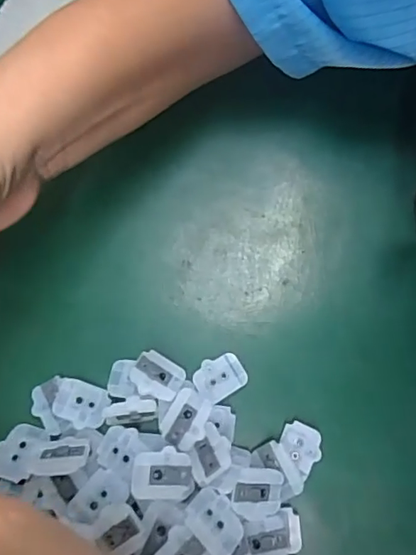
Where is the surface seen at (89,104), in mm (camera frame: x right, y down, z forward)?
(-43, -64, 178)

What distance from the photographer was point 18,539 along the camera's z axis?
149 mm

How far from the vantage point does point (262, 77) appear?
0.25 metres

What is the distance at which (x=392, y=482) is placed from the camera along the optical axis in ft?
0.70

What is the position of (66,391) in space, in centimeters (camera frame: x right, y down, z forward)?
(-5.8, 4.6, 21.4)

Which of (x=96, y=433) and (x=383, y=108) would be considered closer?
(x=96, y=433)

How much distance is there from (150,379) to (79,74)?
122mm

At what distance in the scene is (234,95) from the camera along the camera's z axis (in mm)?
251

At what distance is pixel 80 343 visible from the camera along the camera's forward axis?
247mm

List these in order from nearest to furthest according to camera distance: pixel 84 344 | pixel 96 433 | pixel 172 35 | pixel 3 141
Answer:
pixel 3 141 → pixel 172 35 → pixel 96 433 → pixel 84 344

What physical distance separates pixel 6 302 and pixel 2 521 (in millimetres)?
108

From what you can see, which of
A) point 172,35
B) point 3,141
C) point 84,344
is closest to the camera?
point 3,141

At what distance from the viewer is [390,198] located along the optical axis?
0.26 meters

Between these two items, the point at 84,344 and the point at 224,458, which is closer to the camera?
the point at 224,458

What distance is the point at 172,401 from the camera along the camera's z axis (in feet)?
0.69

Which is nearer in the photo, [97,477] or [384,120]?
[97,477]

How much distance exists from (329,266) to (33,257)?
154 mm

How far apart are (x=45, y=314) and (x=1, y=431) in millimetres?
52

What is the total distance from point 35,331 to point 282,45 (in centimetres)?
17.5

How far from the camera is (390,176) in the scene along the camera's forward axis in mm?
263

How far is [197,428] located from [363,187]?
15.6 centimetres

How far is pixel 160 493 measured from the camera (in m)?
0.19

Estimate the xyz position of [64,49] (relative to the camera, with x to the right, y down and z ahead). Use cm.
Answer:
(-5.0, -8.0, 16.8)
